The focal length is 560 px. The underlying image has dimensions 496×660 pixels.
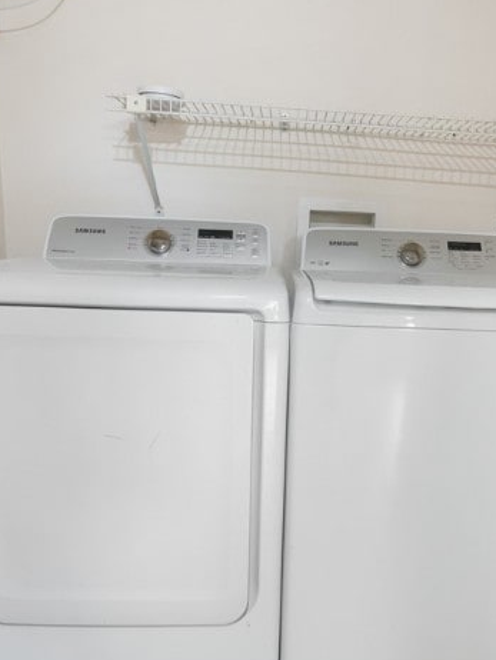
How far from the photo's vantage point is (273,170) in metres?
2.04

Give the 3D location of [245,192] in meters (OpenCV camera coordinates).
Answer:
(-0.01, -0.49, 2.06)

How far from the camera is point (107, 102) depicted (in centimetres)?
202

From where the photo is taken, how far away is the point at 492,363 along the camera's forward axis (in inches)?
46.2

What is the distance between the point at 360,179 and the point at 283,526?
1299mm

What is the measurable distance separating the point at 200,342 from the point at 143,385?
16 centimetres

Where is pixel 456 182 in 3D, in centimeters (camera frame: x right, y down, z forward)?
(76, -53, 203)

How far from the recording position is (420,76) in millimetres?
1954

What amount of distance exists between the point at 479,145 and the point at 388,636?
65.3 inches

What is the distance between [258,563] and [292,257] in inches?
44.5

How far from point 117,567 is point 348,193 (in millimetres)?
1459

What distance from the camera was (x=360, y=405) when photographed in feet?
3.95

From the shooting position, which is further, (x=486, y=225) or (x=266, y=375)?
(x=486, y=225)

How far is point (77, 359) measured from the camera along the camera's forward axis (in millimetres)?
1229

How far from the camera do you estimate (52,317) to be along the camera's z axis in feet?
3.99

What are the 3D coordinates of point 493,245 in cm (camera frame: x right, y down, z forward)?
(72, -24, 160)

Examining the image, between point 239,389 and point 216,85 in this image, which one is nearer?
point 239,389

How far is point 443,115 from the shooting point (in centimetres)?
197

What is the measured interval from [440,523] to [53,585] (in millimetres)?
922

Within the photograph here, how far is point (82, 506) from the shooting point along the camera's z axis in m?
1.28

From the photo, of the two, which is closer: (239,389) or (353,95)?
(239,389)
